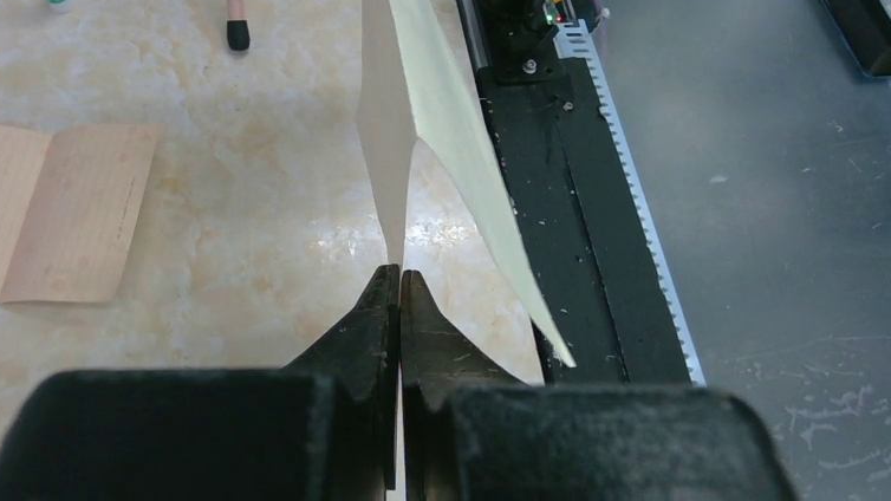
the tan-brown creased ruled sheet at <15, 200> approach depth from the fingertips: 0.178 metres
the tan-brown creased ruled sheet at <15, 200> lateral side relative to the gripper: Left
